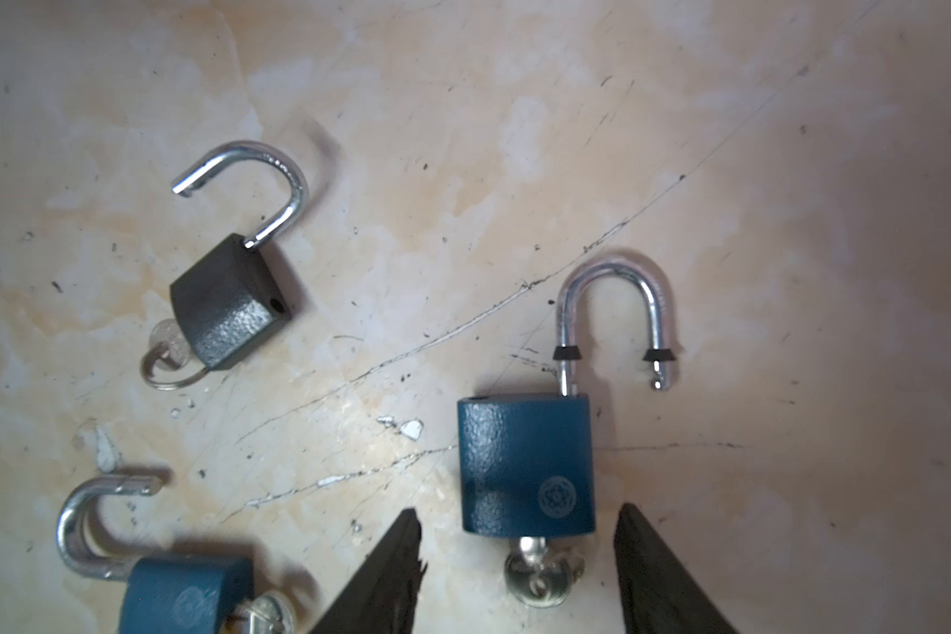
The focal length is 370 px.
What displacement of the blue padlock at pixel x=190, y=610, in camera-frame left/right, up/down and forward/back, would make it coincide with the shackle at pixel x=241, y=149? No need to be exact. Right by 2 cm, then up by 13 cm, then back by 1 cm.
In this photo, which way must the blue padlock at pixel x=190, y=610 travel vertically to reach the round embossed logo at pixel x=557, y=498: up or down? Up.
The shackle at pixel x=241, y=149 is fixed in place; which horizontal direction should the round embossed logo at pixel x=557, y=498 be shifted to reach it? Left.
